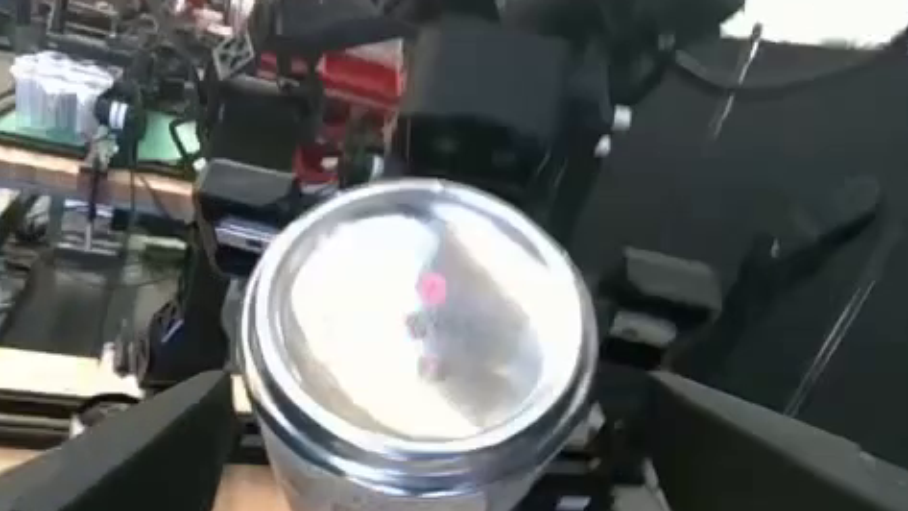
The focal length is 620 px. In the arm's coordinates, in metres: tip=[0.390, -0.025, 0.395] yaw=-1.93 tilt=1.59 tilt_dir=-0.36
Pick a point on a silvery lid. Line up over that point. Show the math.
Silvery lid: at (423, 335)
Where the gripper would land: (445, 401)
Offset right in the picture: about -0.008 m
Offset up in the picture: about -0.004 m
Picture right, in the arm's axes = (cos(yaw), sin(yaw)) = (cos(-1.93), sin(-1.93)) = (-0.352, -0.936)
Picture up, in the arm's axes = (-sin(yaw), cos(yaw)) = (0.936, -0.352)
Move = offset right * picture right + offset up * picture up = -0.008 * (-0.352, -0.936) + (-0.004) * (0.936, -0.352) = (-0.001, 0.009) m
Target = tip + move = (0.390, -0.025) + (-0.001, 0.009) = (0.389, -0.016) m
Distance to move = sqrt((-0.001)^2 + 0.009^2) = 0.009 m
Lined up already (within 0.02 m)? 0.009 < 0.02, so yes
